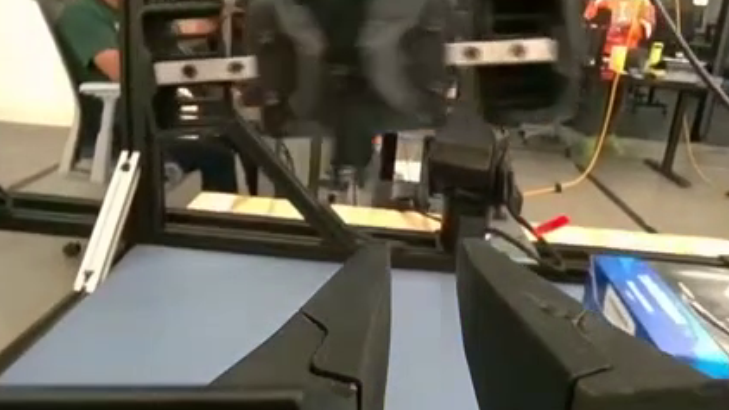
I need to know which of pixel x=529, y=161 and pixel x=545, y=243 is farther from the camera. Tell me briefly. The more distant is pixel x=529, y=161.
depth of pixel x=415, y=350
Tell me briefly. Estimated at 47.9 cm.
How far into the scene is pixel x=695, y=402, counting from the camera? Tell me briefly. About 4.1 cm.
